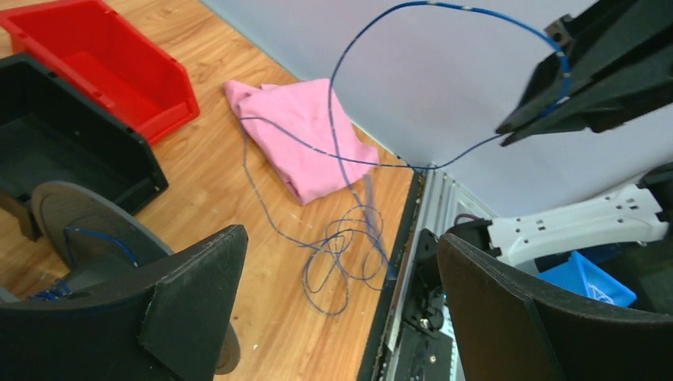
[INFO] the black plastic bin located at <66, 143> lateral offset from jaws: left: 32.1 centimetres
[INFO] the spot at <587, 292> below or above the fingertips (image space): below
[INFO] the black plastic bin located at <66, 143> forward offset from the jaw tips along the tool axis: 20.7 centimetres
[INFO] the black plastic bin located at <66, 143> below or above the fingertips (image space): above
